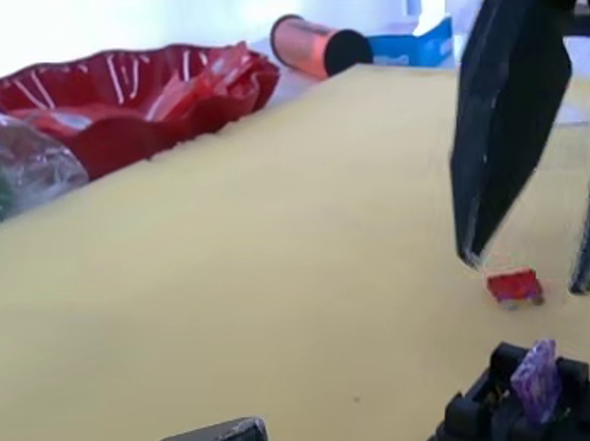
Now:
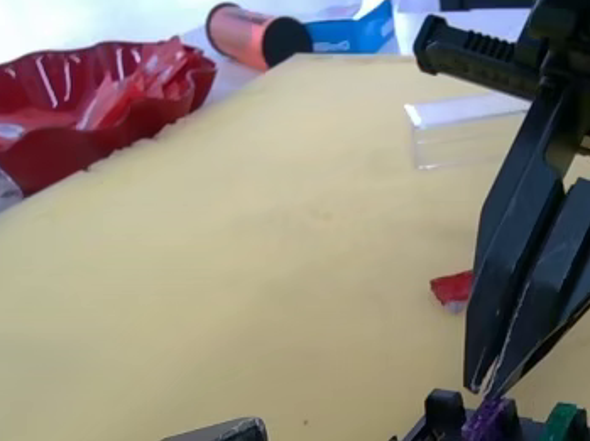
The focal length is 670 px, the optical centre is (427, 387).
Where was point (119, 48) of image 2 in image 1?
[186, 50]
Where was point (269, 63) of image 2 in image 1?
[329, 72]
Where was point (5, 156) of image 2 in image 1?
[74, 141]
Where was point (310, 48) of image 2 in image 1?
[370, 60]
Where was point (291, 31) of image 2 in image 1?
[353, 43]
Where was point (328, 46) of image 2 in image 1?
[388, 59]
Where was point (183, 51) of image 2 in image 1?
[248, 56]
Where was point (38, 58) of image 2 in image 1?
[109, 56]
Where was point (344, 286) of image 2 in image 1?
[400, 276]
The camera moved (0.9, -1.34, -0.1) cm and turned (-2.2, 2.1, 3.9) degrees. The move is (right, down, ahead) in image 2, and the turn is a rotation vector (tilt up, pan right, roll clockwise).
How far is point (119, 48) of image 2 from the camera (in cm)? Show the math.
In image 1: (186, 50)
Lens distortion: small
Without the rotation = (186, 50) rotated by (2.2, -2.1, -3.9) degrees = (128, 31)
Disparity in y = 31 - 48 = -17 px
Pixels from centre = 31 - 387 = -356 px
Depth = (focal length * move down - pixels from centre * move ahead) / disparity = (670 * (-1.34) - (-356) * (-0.1)) / (-17) = (-897.8 - 35.6) / (-17) = -933.4 / (-17) = 54.9 cm
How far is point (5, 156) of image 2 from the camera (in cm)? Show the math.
In image 1: (74, 141)
Lens distortion: small
Without the rotation = (74, 141) rotated by (2.2, -2.1, -3.9) degrees = (19, 132)
Disparity in y = 132 - 156 = -24 px
Pixels from centre = 132 - 387 = -255 px
Depth = (focal length * move down - pixels from centre * move ahead) / disparity = (670 * (-1.34) - (-255) * (-0.1)) / (-24) = (-897.8 - 25.5) / (-24) = -923.3 / (-24) = 38.5 cm
